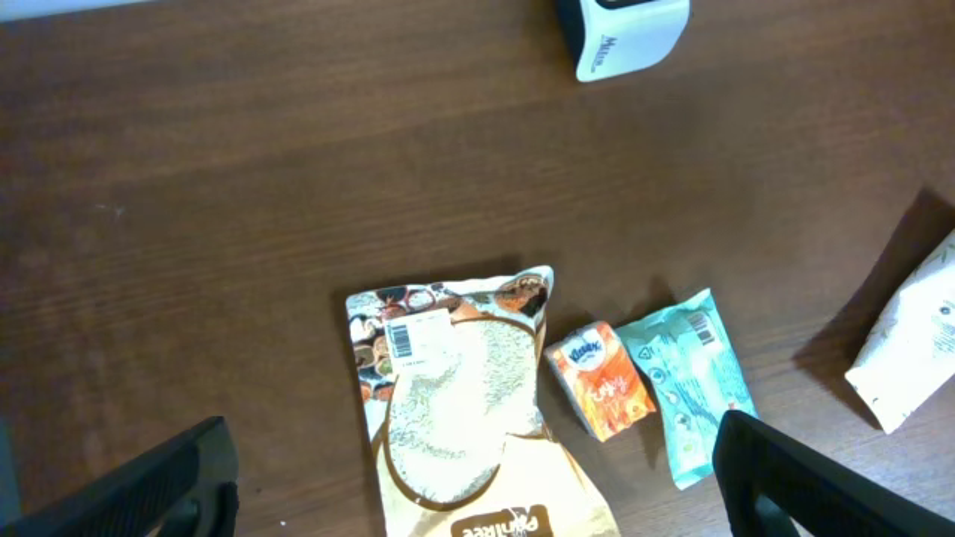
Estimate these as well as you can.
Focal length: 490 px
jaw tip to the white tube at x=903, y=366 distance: 424 mm
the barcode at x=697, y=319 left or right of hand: right
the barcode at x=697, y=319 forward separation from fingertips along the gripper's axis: 238 mm
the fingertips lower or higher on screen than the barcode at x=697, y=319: lower
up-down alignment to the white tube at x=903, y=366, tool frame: 154 mm down
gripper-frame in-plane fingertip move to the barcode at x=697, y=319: 164 mm right, then 121 mm down
